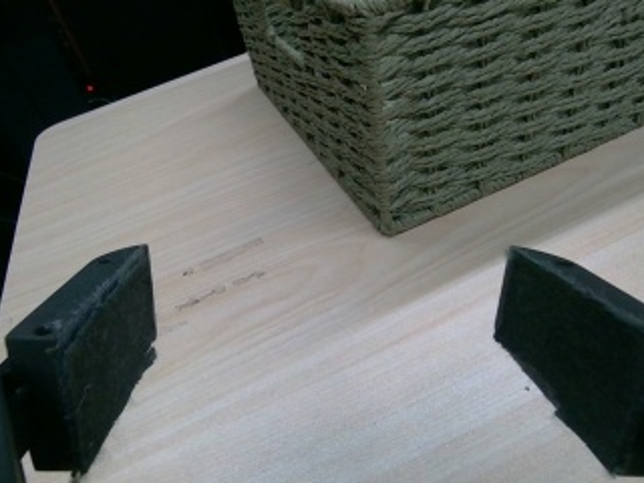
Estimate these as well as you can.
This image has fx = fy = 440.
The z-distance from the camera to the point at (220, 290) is 0.24 m.
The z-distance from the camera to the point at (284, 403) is 0.19 m.
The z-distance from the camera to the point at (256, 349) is 0.21 m.
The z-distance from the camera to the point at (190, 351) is 0.22 m.
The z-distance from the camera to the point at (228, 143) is 0.36 m.
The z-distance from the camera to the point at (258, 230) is 0.27 m.
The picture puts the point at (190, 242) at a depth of 0.28 m.
